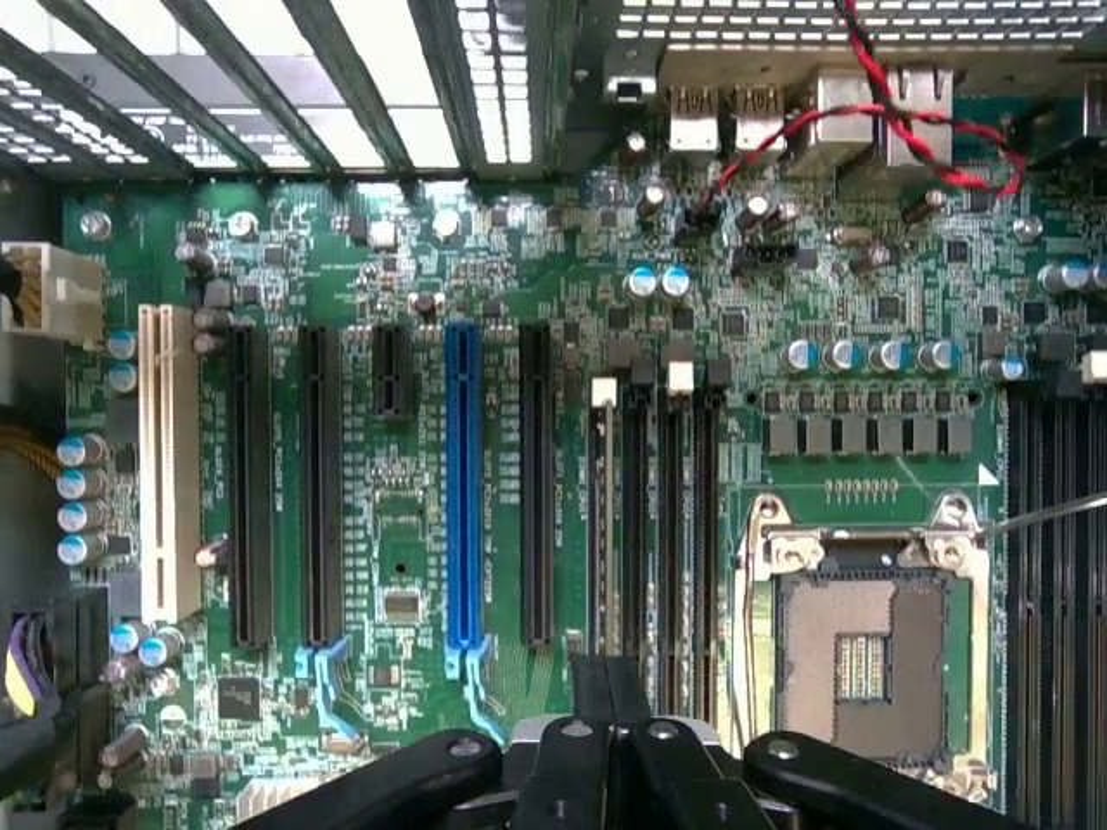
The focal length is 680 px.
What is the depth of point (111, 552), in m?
0.196
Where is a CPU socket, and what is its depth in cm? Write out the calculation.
Pixel: (867, 656)
Opposite edges: (735, 647), (989, 645)
Apparent size = √((989 - 735)² + (647 - 645)²) = 254 px
Actual size ≈ 7.7 cm
Depth = focal length × actual size / apparent size = 680 × 7.7 / 254 = 20.6 cm
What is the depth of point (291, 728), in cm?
19.9
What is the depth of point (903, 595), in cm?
20.0
